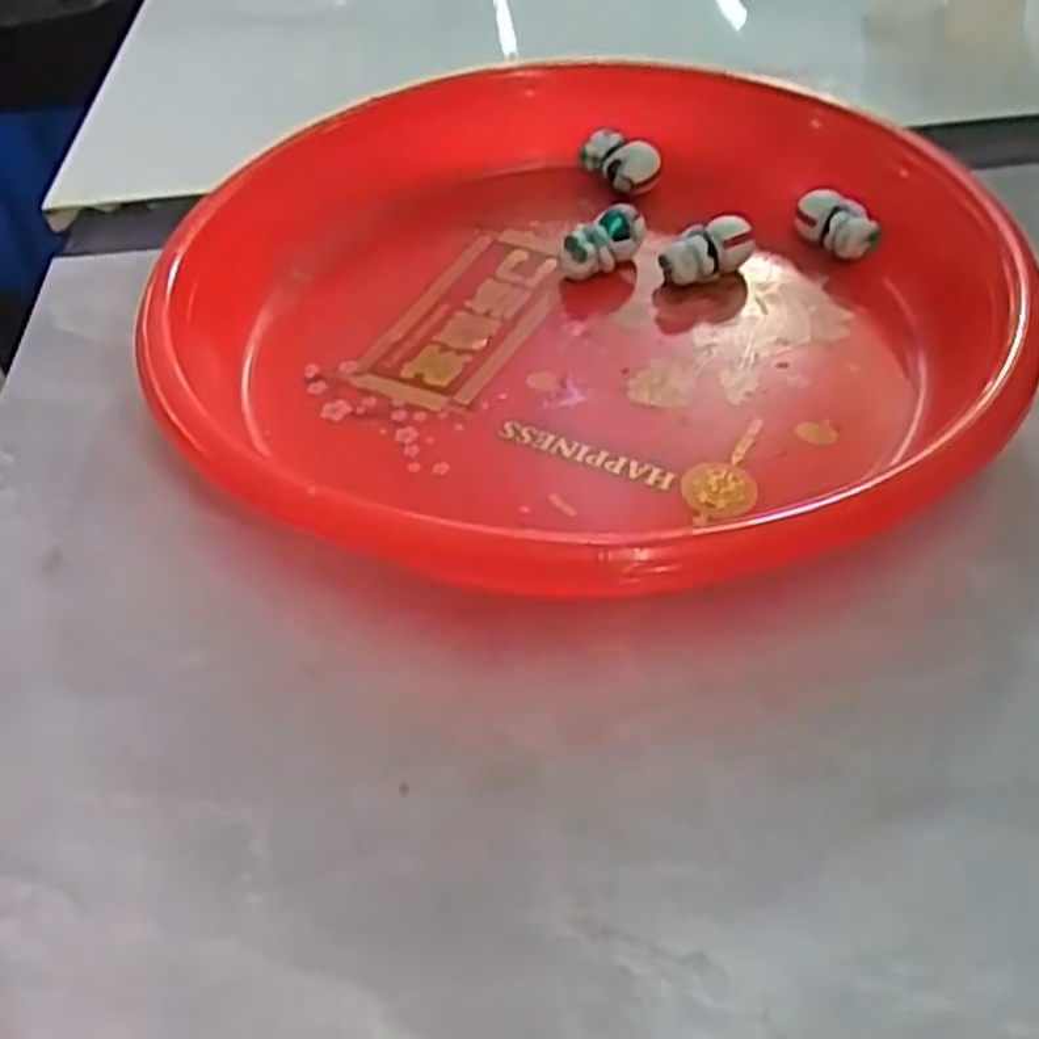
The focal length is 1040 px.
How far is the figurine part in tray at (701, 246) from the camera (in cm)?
26.6
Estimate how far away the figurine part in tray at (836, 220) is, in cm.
27.6
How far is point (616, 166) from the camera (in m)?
0.298
